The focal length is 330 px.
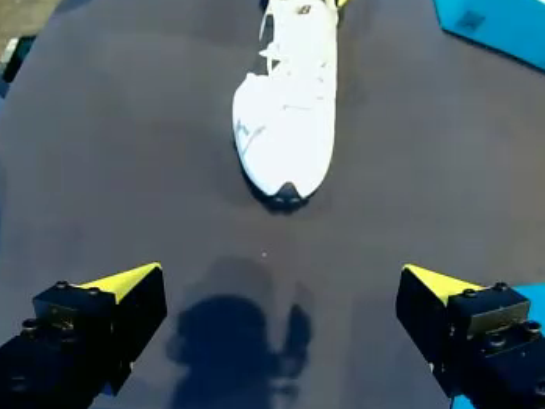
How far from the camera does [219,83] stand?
1.219ft

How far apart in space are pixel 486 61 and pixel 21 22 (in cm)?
207.3

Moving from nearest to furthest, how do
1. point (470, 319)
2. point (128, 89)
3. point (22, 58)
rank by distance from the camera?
point (470, 319) → point (128, 89) → point (22, 58)

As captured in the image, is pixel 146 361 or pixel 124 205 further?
pixel 124 205

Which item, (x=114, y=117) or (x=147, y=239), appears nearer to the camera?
(x=147, y=239)

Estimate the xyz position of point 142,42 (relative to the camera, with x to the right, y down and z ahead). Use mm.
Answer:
(-177, -209, 377)

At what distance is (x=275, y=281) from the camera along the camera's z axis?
327 mm

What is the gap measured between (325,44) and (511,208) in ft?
1.099

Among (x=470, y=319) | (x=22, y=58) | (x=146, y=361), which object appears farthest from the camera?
(x=22, y=58)

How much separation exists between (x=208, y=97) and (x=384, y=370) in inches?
14.56

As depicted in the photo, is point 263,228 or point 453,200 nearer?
point 263,228

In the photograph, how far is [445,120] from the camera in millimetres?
389

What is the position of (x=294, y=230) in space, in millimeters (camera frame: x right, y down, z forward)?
(22, 27, 341)

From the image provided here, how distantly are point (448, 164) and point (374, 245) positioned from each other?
0.150m

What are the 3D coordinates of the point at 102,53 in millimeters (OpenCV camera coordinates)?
(-234, -194, 368)

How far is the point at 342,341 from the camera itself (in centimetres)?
31.8

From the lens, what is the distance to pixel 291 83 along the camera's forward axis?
29.1 cm

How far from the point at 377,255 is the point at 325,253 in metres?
0.058

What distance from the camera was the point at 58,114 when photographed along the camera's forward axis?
1.126 ft

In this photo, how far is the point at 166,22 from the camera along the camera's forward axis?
0.387m

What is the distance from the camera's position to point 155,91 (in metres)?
0.362

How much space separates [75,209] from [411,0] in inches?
23.18

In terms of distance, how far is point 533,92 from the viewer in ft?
1.397
